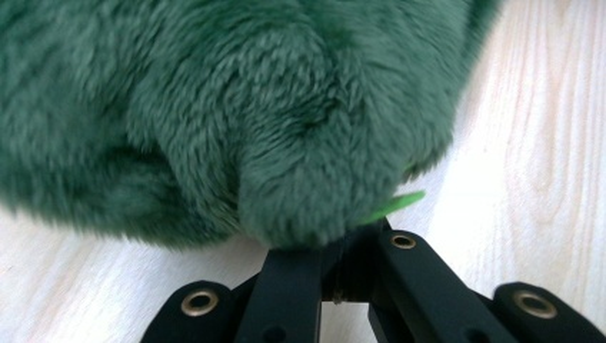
Between the cloth located at 300,207 and the surface at 428,227, the one that lies farther from the camera is the surface at 428,227.
Between the surface at 57,157 and the cloth located at 300,207, the distance is 0.056 metres.
The straight-line distance between the surface at 306,110 and the surface at 155,213 is 0.045 metres.
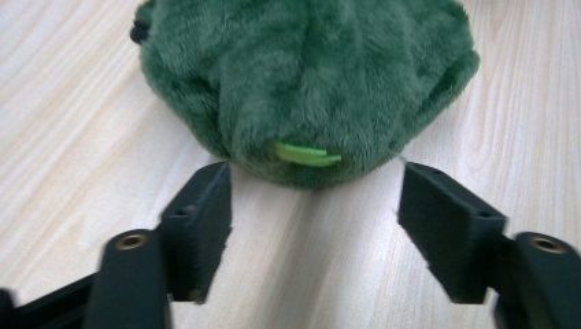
Between the bright green tag located at 306,152 and the surface at 450,288, the one that lies farther from the camera is the bright green tag located at 306,152.
Between the toy located at 308,76 and the surface at 45,156, the distance is 0.160 metres.
The straight-line distance between the surface at 372,306 and the bright green tag located at 306,152 is 0.089 metres.
